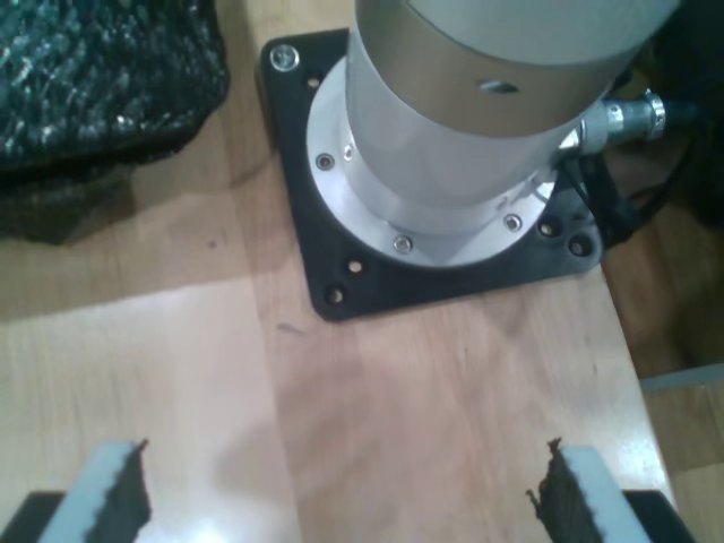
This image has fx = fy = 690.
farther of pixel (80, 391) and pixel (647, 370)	pixel (647, 370)
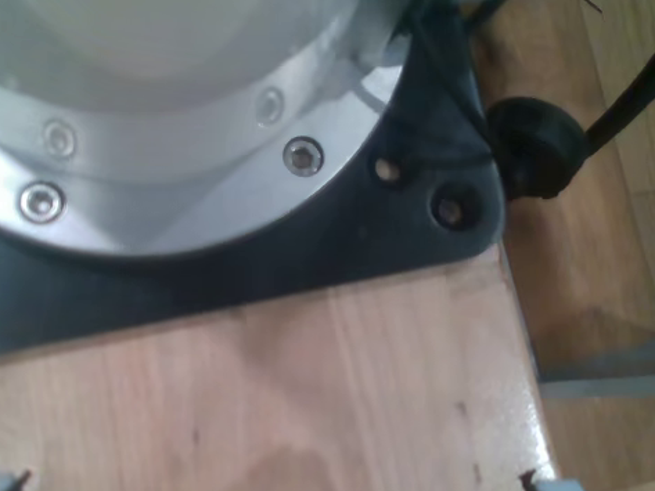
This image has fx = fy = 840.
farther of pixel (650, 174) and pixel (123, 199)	pixel (650, 174)
